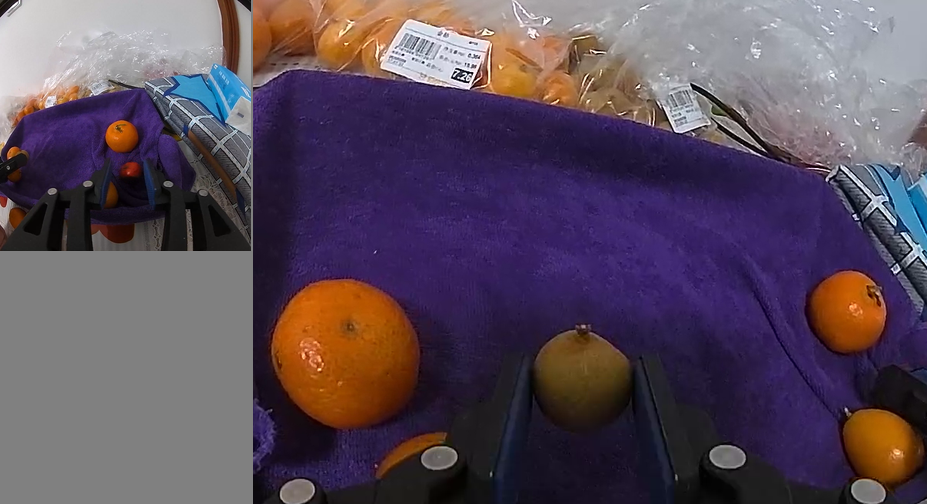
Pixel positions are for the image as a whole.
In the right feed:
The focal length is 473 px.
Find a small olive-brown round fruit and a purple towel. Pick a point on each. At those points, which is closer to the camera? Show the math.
Small olive-brown round fruit: pixel (582, 392), depth: about 10.6 cm
Purple towel: pixel (511, 215), depth: about 20.2 cm
Comparison: 10.6 < 20.2
Answer: small olive-brown round fruit
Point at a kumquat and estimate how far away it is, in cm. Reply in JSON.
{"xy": [882, 447], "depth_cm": 15.3}
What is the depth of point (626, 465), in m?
0.140
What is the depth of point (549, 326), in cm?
16.8
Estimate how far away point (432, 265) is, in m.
0.168
